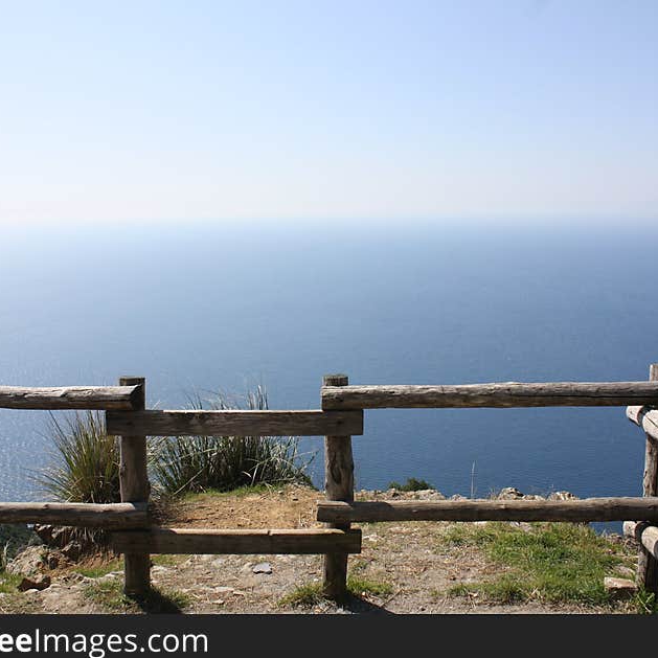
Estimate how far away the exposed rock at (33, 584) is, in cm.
591.0
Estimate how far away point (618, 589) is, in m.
5.359
